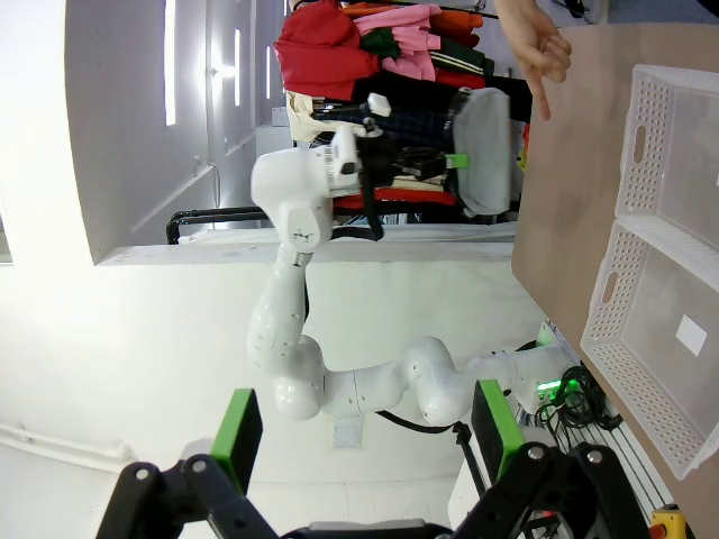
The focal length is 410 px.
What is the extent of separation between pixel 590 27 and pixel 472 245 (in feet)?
5.160

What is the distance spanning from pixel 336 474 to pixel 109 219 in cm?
217.4

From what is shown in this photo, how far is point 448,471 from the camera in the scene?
262.0 centimetres

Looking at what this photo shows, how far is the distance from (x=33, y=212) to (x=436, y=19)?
223.3 cm

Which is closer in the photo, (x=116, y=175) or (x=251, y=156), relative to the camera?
(x=116, y=175)

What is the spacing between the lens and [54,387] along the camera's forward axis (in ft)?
7.499

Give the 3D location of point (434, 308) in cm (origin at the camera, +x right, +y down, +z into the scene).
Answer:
(35.7, 15.7, 199.2)

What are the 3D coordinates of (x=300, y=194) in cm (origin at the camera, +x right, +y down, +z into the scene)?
(-9.5, -12.7, 62.2)

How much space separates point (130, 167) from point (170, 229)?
621mm

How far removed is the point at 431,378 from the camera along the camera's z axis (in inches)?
35.06

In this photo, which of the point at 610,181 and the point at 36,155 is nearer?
the point at 610,181

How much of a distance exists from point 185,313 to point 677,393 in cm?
203.5

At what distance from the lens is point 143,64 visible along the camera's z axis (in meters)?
2.167

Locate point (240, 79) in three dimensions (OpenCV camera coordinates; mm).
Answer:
(-1600, -2611, 4821)

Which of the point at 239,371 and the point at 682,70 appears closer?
the point at 682,70

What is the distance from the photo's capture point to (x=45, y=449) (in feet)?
8.777

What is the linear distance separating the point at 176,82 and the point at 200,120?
67.9cm

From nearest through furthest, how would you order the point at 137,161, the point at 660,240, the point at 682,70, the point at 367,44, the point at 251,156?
the point at 682,70
the point at 660,240
the point at 367,44
the point at 137,161
the point at 251,156

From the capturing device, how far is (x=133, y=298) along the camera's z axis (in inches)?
75.63

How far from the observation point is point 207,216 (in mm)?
2030

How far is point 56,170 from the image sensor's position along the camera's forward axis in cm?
157.7

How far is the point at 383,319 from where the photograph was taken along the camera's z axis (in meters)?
1.994

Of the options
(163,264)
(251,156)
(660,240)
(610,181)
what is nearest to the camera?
(660,240)
